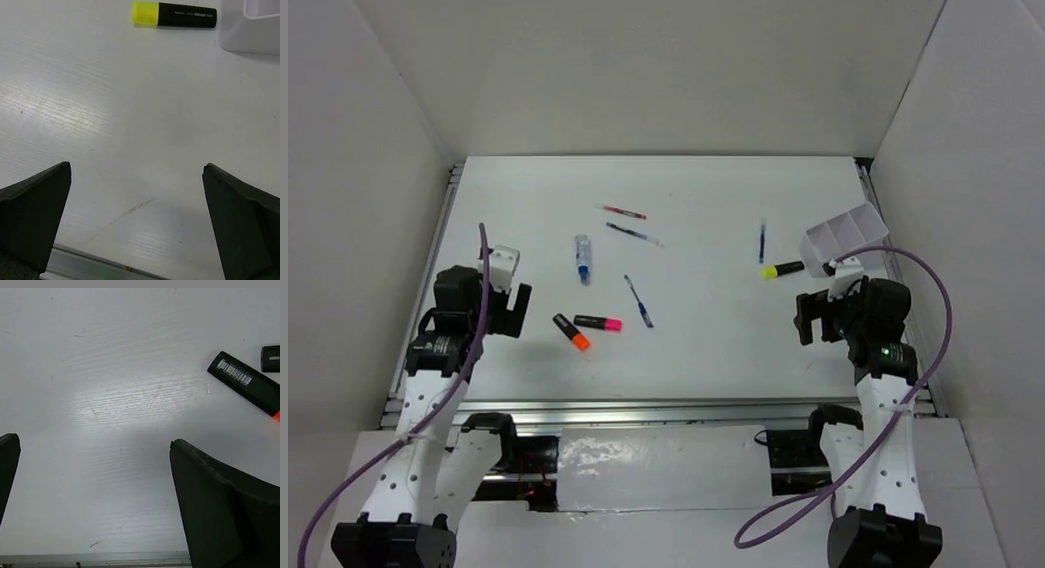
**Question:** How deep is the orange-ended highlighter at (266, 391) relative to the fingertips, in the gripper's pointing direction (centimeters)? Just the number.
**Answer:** 9.0

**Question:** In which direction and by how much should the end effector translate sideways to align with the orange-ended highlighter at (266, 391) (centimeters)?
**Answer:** right 15.1

